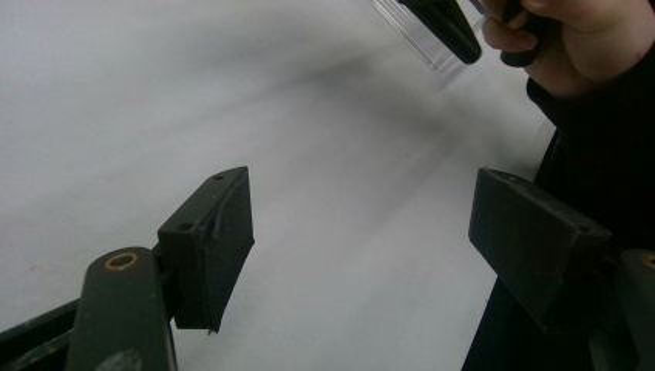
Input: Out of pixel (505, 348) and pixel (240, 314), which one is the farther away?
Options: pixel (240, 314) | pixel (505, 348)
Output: pixel (505, 348)
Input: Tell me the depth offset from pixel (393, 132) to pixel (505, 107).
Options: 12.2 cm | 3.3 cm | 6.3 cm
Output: 12.2 cm
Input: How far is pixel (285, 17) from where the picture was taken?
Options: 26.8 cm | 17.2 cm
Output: 26.8 cm
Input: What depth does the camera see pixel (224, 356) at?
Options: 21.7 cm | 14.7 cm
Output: 14.7 cm
